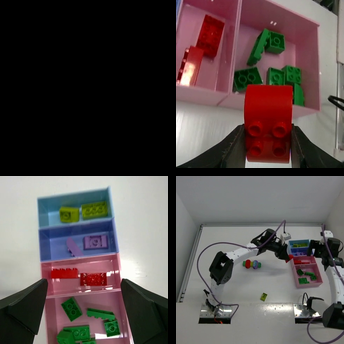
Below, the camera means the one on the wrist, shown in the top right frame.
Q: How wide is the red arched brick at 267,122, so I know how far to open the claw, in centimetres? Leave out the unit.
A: 3.2
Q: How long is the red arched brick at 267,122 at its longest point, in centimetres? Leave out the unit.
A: 5.6
